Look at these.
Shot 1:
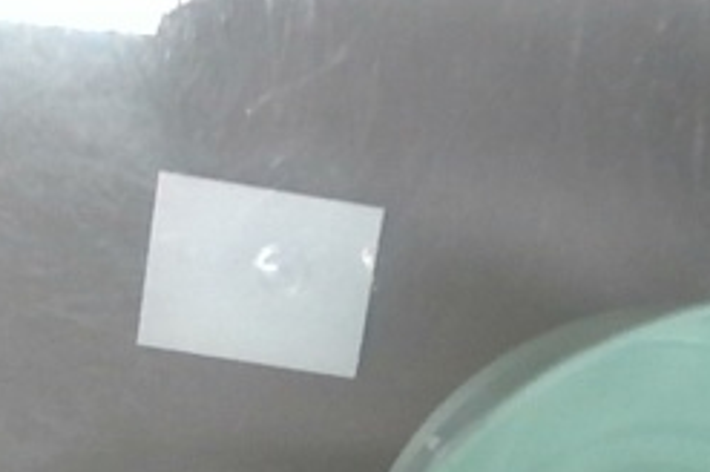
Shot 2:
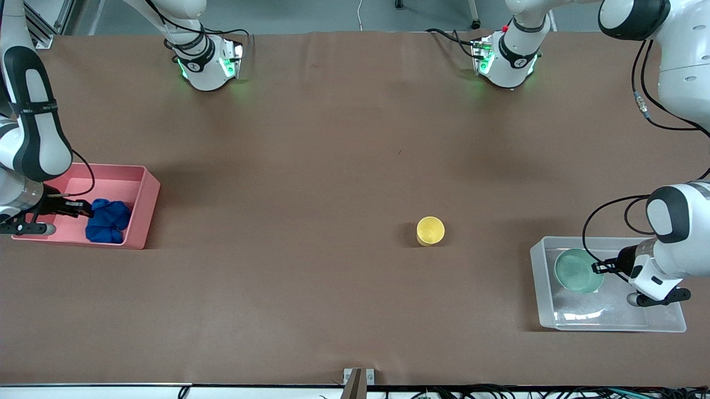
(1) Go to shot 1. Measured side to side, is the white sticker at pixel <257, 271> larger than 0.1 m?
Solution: nope
